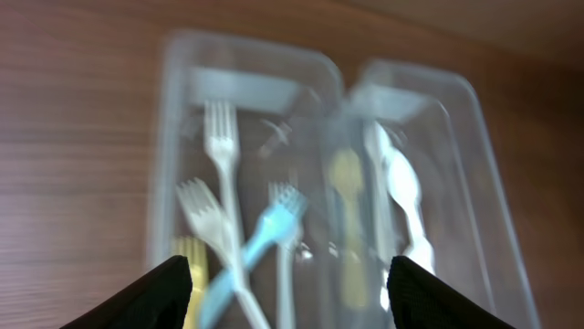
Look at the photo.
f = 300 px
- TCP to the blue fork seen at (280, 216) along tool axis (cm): 17
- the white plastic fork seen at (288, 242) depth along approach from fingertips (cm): 15
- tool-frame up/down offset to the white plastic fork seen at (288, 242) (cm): 12 down
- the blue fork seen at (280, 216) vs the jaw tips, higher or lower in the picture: higher
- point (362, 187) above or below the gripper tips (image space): above
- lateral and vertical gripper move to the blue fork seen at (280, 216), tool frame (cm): 1 to the left / 10 down
